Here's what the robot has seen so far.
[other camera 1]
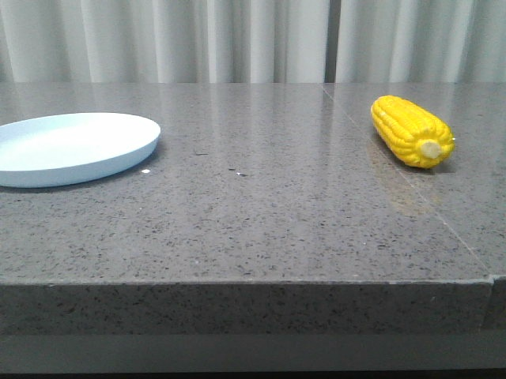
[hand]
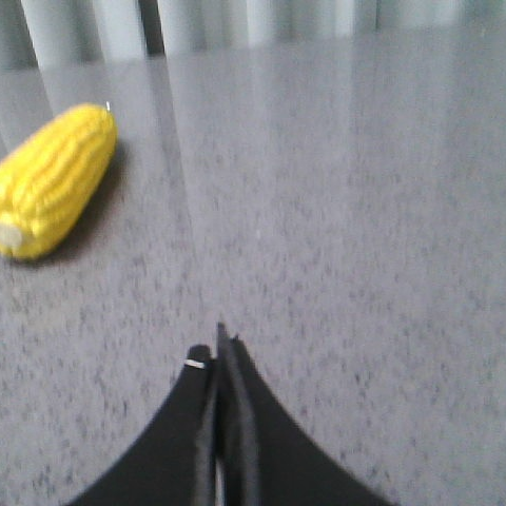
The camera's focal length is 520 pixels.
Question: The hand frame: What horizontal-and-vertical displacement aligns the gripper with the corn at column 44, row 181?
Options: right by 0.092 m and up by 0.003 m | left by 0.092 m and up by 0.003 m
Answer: left by 0.092 m and up by 0.003 m

